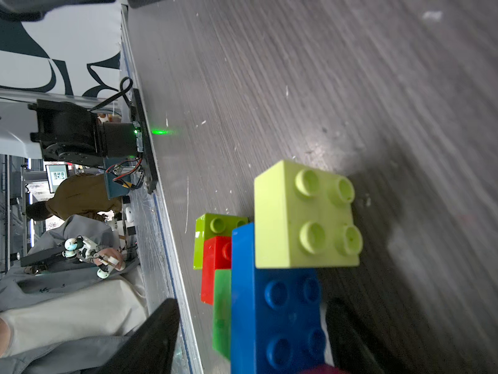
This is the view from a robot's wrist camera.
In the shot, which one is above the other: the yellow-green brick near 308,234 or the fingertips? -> the yellow-green brick near 308,234
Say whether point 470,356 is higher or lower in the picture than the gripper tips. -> lower
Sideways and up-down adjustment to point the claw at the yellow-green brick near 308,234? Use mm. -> 15mm right and 48mm up
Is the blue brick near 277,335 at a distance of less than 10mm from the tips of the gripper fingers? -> no
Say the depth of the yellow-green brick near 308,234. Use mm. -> 63mm
